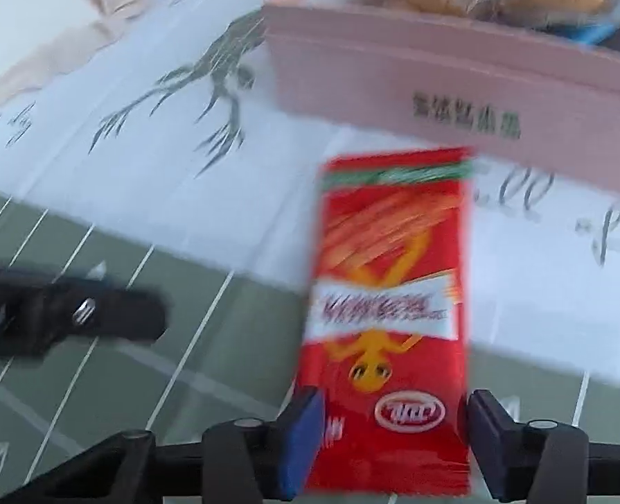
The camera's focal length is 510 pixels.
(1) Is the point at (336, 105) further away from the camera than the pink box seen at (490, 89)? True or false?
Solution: True.
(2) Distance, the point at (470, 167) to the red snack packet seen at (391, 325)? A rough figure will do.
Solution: About 92 mm.
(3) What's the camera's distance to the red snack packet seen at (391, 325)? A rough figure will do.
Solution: About 165 mm.
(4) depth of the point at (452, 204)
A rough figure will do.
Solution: About 190 mm.
